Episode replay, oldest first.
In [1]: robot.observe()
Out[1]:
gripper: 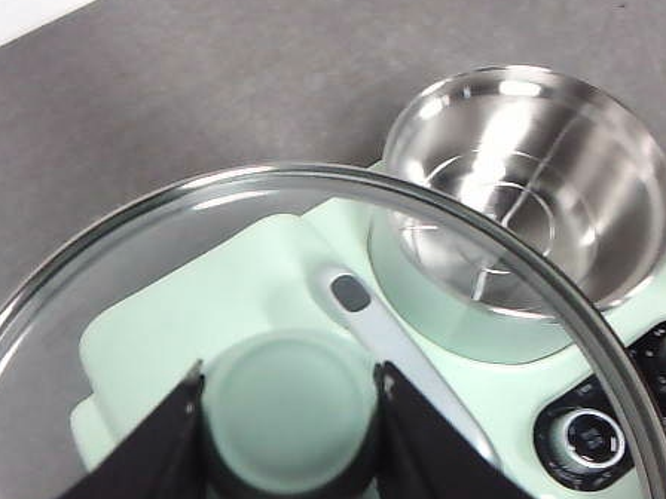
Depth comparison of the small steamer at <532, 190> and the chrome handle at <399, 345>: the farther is the small steamer.
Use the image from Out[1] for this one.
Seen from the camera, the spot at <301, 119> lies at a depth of 55 centimetres.
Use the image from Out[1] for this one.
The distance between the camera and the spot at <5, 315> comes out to 15 centimetres.
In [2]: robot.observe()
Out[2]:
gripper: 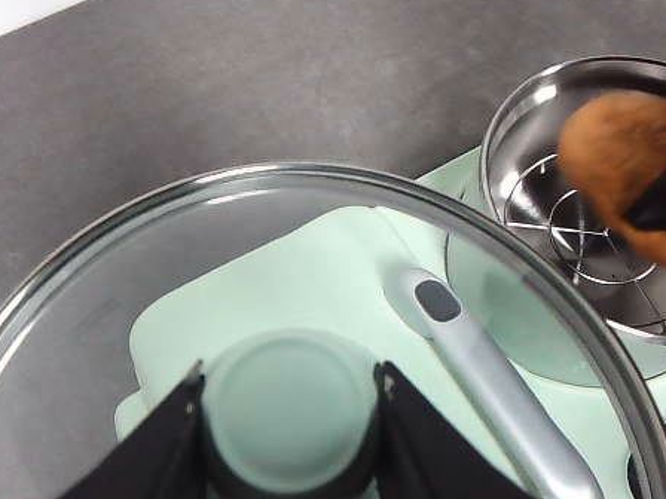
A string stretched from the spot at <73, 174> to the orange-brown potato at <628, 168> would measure 37 centimetres.
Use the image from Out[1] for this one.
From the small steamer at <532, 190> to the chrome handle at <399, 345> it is 15 centimetres.
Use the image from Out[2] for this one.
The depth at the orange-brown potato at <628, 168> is 33 centimetres.
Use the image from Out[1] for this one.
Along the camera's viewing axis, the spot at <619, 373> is 15 centimetres out.
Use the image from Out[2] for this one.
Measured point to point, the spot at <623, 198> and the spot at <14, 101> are 44 centimetres apart.
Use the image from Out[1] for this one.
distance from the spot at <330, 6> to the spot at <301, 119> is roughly 13 centimetres
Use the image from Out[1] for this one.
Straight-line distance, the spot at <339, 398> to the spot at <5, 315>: 9 centimetres.
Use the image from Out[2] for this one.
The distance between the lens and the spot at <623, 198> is 33 centimetres.
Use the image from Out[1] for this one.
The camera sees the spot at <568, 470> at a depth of 38 centimetres.
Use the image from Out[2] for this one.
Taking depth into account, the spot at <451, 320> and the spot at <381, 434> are 22 centimetres apart.
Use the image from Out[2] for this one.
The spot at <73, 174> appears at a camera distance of 49 centimetres.
